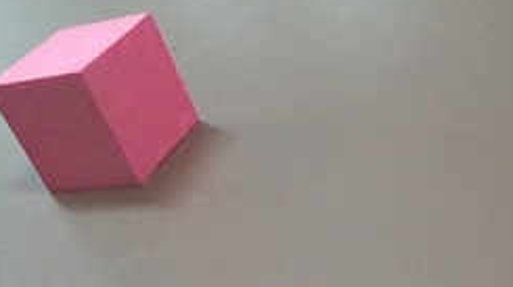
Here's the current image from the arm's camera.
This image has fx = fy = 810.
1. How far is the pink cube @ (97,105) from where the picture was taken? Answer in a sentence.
The pink cube @ (97,105) has a depth from the camera of 34.9 centimetres.
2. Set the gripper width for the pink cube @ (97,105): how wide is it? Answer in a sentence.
Side to side, the width of the pink cube @ (97,105) is about 7.9 centimetres.
